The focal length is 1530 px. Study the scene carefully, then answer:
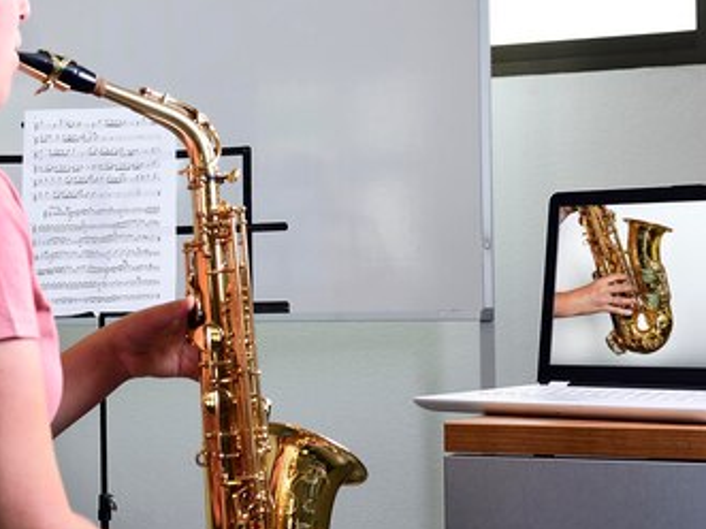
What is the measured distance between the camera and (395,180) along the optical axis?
3.11m

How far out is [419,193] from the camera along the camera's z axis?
3100mm

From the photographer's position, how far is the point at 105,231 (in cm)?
301

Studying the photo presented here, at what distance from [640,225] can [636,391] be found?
0.74 ft

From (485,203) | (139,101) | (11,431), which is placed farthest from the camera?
(485,203)

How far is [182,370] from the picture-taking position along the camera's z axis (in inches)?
69.2

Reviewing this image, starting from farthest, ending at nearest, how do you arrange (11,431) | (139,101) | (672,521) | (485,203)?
(485,203) → (139,101) → (672,521) → (11,431)

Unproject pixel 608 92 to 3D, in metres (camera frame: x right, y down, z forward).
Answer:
(0.56, -0.38, 3.37)

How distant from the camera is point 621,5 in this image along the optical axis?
3.46 m

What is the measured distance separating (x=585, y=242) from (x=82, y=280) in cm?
136

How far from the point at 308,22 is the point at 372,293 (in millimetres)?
574

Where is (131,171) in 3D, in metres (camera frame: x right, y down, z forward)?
(-0.44, -0.18, 3.01)

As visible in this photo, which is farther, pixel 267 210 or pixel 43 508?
pixel 267 210

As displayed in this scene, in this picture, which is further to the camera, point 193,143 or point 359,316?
point 359,316

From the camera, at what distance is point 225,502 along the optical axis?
187 cm

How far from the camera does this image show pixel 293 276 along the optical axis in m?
3.15

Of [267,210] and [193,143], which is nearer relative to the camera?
[193,143]

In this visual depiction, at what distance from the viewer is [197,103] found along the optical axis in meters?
3.18

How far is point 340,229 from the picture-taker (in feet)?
10.3

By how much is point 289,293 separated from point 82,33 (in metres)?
0.71

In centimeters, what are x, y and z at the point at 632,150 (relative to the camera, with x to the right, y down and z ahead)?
(61, -25, 333)

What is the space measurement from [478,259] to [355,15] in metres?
0.56

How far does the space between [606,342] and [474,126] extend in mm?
1262
